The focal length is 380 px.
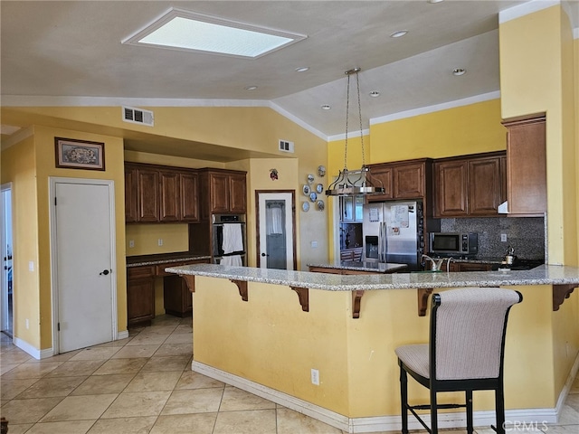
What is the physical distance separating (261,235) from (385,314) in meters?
4.08

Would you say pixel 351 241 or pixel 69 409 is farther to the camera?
pixel 351 241

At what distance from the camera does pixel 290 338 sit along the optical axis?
298 cm

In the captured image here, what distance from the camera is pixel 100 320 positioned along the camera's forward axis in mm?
4773

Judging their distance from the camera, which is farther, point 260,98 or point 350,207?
point 350,207

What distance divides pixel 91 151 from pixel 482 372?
4.68 meters

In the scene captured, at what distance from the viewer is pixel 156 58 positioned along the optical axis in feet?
11.4

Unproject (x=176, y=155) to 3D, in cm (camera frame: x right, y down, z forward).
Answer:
(-183, -99, 619)

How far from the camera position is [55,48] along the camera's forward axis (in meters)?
3.00

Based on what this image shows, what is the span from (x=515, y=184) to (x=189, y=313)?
4.81 meters

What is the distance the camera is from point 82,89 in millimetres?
3982

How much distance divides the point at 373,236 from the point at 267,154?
2.18m

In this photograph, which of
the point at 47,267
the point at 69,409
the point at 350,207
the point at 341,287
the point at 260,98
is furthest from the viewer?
the point at 350,207

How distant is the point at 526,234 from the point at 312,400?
3.94 metres

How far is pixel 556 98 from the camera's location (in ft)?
9.92

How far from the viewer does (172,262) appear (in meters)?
5.61

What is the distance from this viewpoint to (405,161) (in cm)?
579

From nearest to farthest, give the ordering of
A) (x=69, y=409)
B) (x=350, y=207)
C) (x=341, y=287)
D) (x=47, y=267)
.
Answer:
(x=341, y=287) → (x=69, y=409) → (x=47, y=267) → (x=350, y=207)

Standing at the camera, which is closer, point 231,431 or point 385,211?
point 231,431

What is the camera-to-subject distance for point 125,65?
3551 millimetres

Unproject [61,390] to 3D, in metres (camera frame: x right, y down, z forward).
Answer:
(-2.06, 1.57, 3.45)

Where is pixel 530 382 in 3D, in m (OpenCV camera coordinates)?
(1.71, 1.17, 2.69)

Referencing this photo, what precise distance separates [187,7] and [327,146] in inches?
196
